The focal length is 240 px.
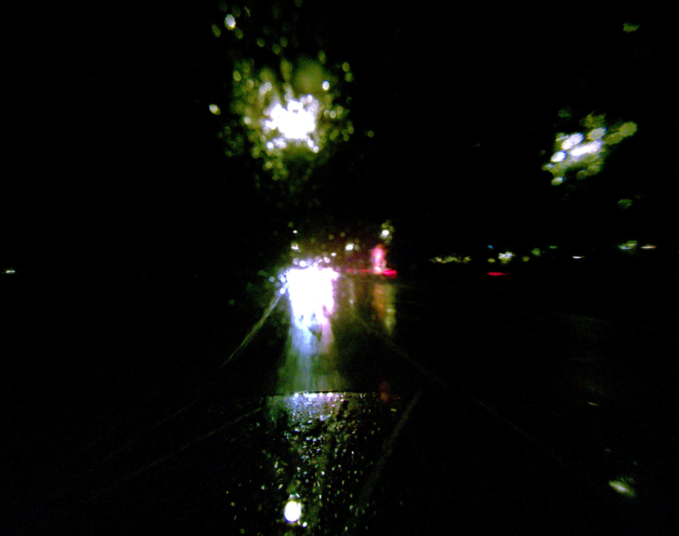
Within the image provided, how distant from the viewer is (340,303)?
1161cm

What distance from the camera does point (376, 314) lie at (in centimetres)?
864

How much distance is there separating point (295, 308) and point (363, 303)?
10.5 feet

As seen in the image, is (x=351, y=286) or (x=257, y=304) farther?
(x=351, y=286)

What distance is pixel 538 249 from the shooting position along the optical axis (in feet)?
76.5

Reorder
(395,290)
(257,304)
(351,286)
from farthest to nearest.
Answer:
(351,286), (395,290), (257,304)

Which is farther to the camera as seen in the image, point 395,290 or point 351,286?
point 351,286

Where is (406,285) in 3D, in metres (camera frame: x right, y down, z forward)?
(5.08, 1.16, 18.56)

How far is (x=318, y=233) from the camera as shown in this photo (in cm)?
3700

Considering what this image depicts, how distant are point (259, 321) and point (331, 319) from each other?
91.2 inches

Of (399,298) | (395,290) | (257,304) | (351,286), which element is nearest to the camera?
(257,304)

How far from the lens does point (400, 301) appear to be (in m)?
11.4

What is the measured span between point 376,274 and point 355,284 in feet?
22.7

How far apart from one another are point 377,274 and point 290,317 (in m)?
22.5

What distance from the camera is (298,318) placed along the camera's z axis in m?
8.55

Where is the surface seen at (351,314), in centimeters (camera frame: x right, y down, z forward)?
(38, 163, 876)

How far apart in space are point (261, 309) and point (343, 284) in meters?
16.2

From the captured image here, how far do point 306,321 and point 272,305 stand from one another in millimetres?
3632

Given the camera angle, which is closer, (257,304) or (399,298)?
(257,304)

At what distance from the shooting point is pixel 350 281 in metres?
29.4

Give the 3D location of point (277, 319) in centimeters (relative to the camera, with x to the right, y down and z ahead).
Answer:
(-228, 174, 852)

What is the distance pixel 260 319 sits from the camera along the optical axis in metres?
8.03

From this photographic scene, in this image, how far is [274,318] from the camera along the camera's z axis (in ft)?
28.7
